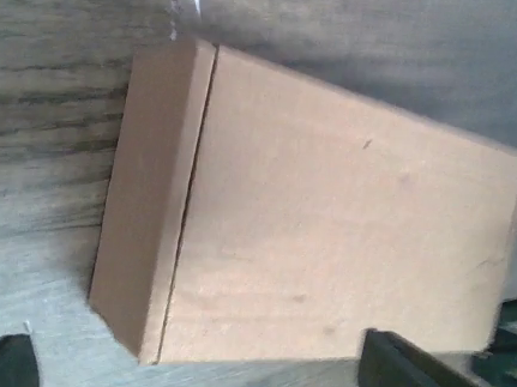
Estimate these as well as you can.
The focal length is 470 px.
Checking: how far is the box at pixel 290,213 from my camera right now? Roughly 14.5 cm.
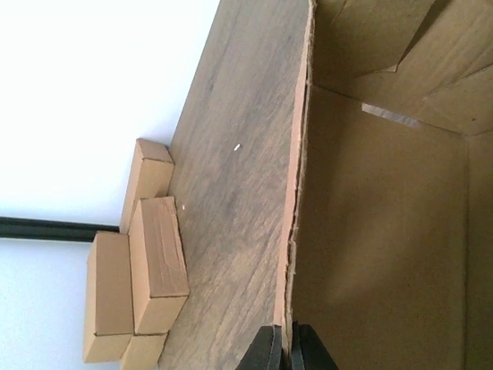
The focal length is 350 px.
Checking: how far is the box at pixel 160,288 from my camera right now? Roughly 45.6 cm.
